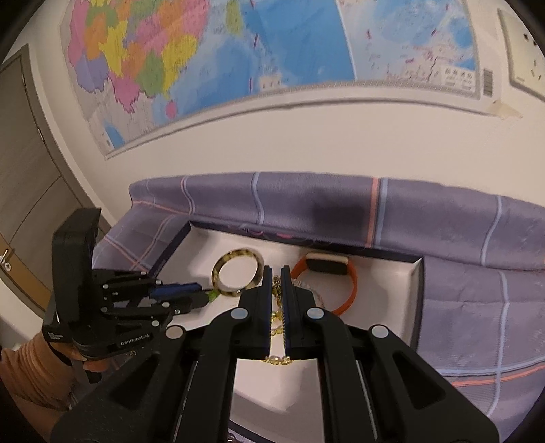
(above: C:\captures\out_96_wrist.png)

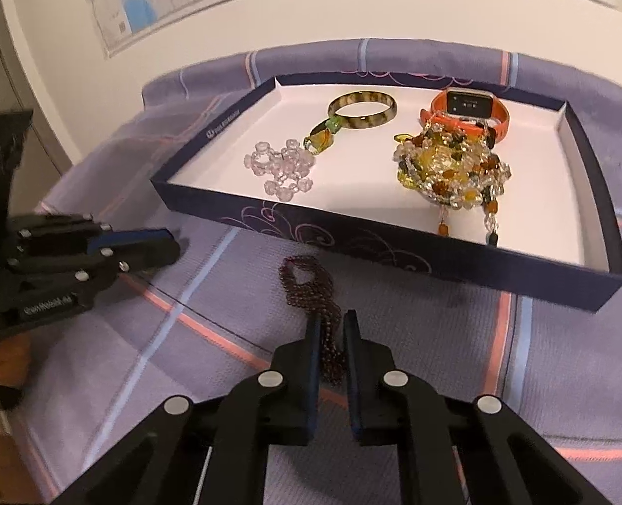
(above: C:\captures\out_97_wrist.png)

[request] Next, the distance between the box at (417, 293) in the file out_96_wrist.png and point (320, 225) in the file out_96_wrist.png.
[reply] roughly 0.161 metres
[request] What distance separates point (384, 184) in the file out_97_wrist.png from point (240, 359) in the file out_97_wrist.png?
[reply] roughly 0.134 metres
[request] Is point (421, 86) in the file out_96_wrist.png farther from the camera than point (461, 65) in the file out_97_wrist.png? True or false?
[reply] false
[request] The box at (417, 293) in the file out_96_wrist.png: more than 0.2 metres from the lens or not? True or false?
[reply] false
